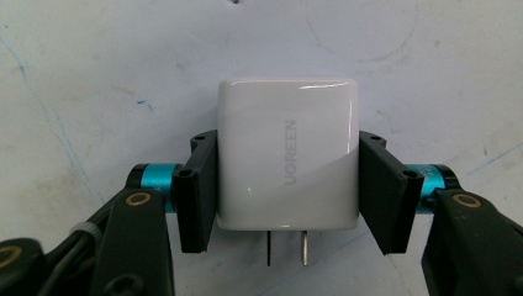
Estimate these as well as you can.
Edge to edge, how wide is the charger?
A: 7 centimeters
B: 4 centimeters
B
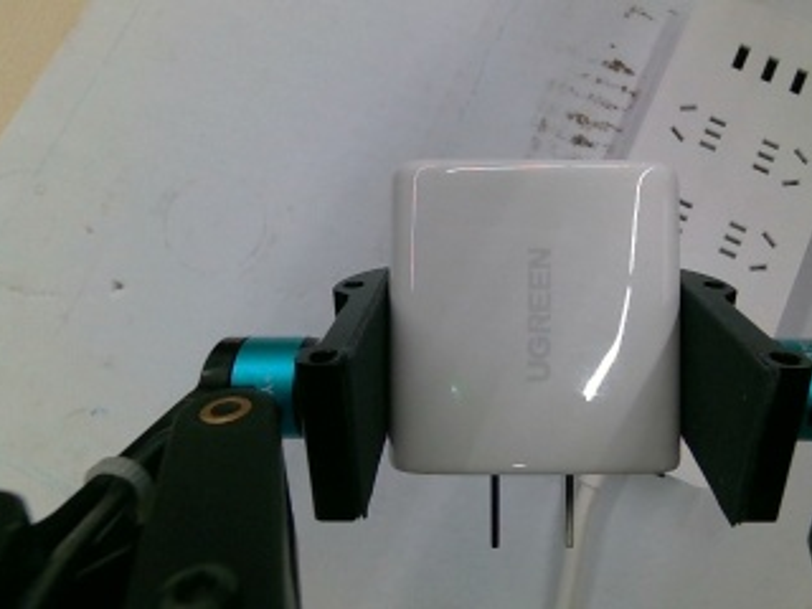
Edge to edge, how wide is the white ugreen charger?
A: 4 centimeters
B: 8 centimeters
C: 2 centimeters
A
